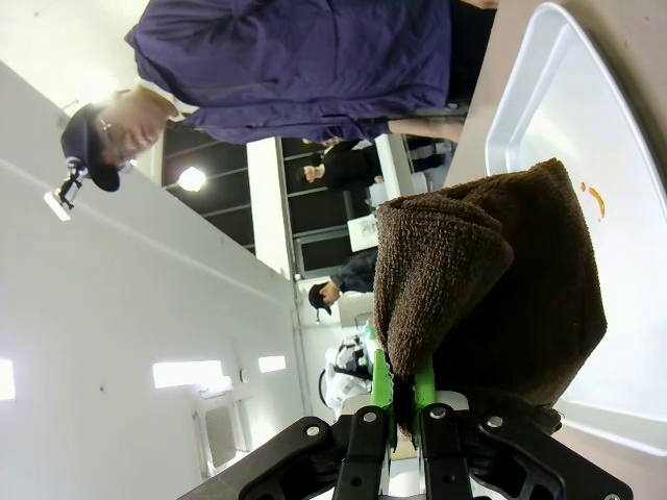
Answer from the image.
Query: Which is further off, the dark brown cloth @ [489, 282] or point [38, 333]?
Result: point [38, 333]
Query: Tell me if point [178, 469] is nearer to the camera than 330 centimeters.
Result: Yes.
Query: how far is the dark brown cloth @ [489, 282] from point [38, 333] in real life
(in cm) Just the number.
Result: 199.6
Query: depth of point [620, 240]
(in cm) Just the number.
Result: 23.8
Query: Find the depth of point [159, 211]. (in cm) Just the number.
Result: 285.1
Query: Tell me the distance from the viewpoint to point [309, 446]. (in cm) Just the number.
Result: 9.1
